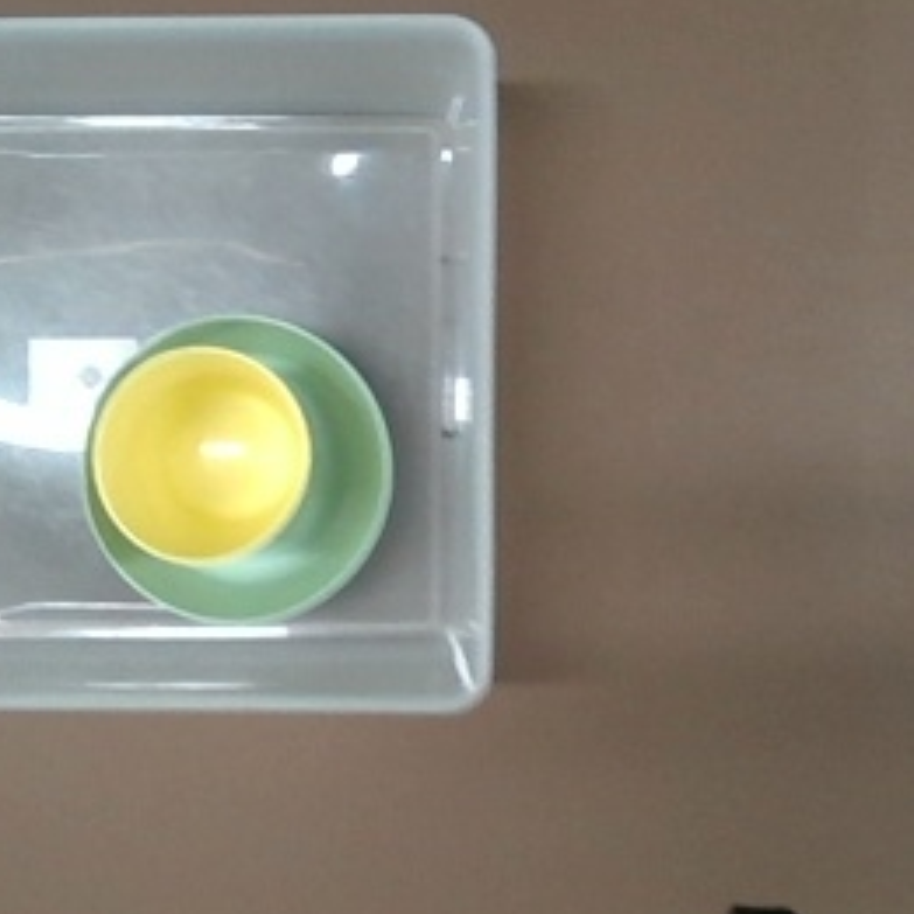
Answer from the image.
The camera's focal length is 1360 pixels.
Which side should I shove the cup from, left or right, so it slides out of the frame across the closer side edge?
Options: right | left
right
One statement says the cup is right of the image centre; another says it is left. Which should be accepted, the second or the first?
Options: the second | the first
the second
